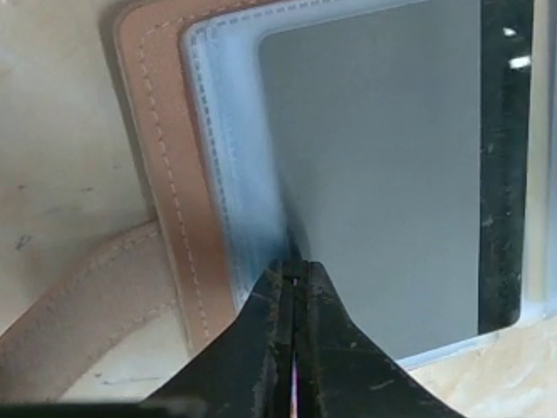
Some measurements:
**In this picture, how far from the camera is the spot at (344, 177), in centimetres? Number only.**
14.4

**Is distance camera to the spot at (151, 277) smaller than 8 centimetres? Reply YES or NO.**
NO

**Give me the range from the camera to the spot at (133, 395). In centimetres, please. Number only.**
15.8

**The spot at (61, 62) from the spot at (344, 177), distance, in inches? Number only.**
2.3

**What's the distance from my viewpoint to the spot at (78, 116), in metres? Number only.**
0.126

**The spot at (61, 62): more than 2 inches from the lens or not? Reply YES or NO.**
YES

